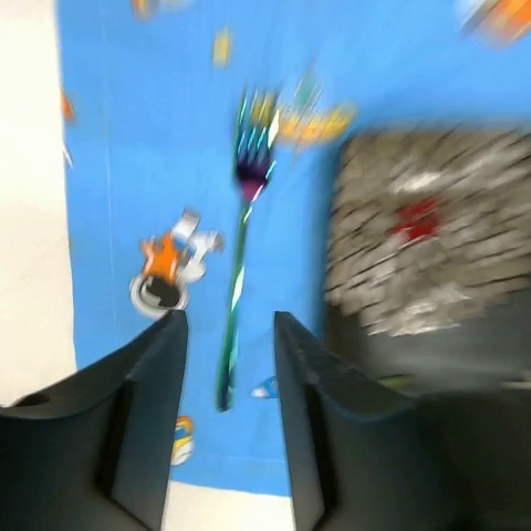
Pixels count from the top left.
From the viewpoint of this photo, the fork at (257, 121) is 25.6 cm away.
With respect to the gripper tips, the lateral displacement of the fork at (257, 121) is 1.4 cm right.
